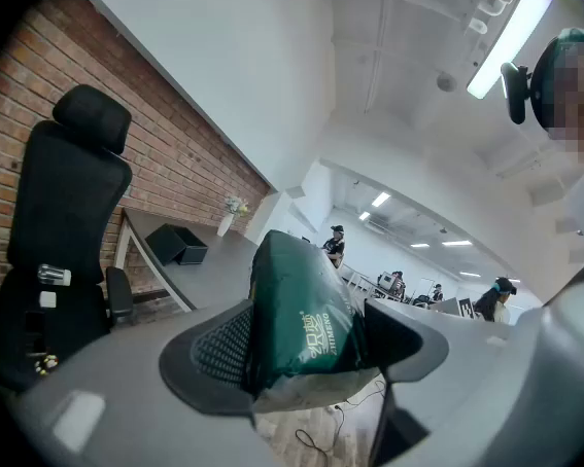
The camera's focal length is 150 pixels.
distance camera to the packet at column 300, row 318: 7.3 centimeters.
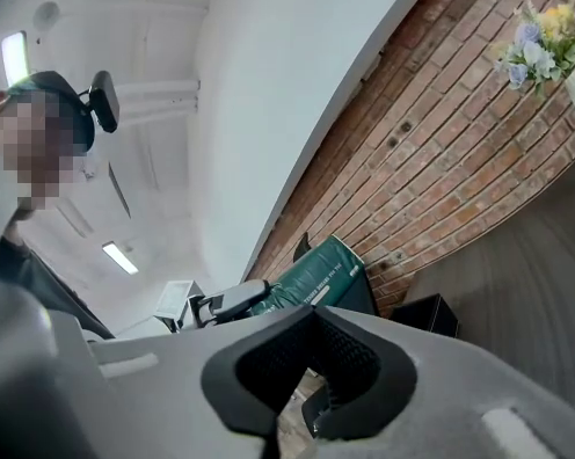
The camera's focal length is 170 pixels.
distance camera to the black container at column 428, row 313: 26.2 centimeters.
